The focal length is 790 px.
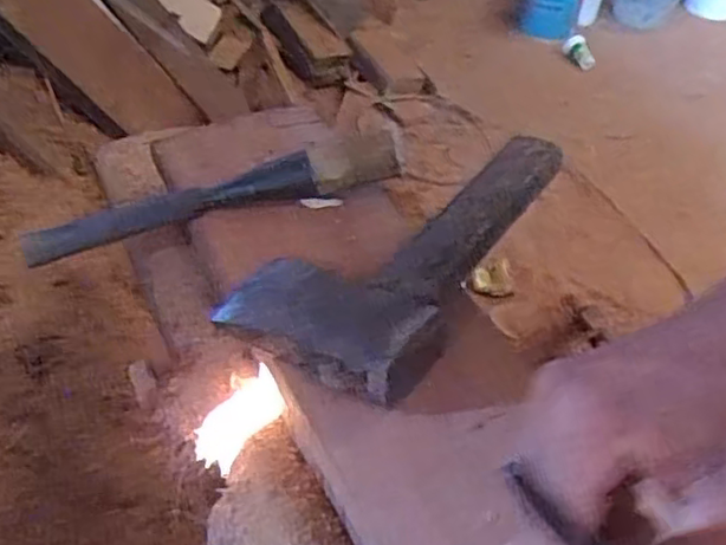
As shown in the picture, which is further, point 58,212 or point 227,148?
point 58,212

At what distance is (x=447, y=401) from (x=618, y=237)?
150.3 centimetres

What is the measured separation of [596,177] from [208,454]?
5.530 feet

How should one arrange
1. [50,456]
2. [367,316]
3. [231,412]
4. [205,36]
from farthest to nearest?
[205,36], [50,456], [231,412], [367,316]

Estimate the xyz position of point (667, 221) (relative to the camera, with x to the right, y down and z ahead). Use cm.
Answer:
(80.3, -13.4, 210.0)

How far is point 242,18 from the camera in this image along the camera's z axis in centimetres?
192.8

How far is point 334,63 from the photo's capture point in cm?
199.7

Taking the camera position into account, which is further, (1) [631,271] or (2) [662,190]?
(2) [662,190]

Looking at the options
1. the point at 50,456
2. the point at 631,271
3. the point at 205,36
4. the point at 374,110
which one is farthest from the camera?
the point at 374,110

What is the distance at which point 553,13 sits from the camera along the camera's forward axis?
2.367 meters

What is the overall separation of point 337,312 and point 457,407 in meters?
0.080

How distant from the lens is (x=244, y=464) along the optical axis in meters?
0.450

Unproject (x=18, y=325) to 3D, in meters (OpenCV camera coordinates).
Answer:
(-0.358, 0.055, 0.817)

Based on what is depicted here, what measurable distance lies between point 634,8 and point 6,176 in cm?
222.3

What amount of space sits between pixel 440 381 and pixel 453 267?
0.221 ft

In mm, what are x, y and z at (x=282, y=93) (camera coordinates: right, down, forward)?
(-185, -408, 1813)

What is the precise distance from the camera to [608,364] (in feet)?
0.817

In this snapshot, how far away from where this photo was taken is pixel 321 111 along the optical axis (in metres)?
1.933

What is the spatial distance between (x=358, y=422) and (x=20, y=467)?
43.2 centimetres

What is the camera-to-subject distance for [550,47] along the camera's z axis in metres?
2.338

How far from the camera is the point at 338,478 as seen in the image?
38.3 centimetres

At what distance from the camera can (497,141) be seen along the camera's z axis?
2034 mm

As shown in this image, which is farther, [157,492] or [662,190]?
[662,190]
